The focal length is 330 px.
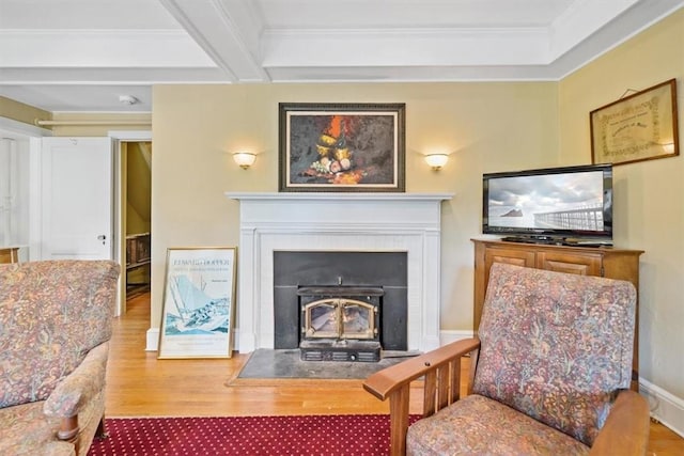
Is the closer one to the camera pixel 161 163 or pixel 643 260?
pixel 643 260

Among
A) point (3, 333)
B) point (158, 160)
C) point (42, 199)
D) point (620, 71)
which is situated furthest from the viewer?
point (42, 199)

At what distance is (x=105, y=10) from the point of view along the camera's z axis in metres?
2.44

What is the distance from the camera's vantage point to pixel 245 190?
10.2ft

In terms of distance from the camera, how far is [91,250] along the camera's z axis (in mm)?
3854

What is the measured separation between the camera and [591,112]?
8.77ft

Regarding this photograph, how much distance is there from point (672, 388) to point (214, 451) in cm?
278

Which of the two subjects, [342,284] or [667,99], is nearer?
[667,99]

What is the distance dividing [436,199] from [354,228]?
78cm

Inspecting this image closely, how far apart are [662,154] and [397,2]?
2053 millimetres

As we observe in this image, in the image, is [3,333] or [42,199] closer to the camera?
[3,333]

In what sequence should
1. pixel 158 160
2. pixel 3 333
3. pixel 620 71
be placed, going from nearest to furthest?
pixel 3 333
pixel 620 71
pixel 158 160

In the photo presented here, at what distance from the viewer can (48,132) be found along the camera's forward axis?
3.91 metres

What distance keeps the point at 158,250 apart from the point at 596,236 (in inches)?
142

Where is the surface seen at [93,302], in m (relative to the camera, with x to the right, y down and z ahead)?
(-1.27, 0.38, 1.67)

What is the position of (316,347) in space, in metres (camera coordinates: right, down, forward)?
(-0.22, 1.04, 2.85)

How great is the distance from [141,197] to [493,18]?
17.9 ft

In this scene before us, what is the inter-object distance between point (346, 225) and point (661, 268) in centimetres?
223

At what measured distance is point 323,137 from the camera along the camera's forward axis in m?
3.08

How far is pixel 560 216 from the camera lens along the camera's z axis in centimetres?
243

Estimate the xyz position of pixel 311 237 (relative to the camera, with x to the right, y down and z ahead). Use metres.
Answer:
(-0.29, 0.09, 3.06)

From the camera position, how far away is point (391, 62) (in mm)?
2754

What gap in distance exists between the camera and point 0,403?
1.44 m
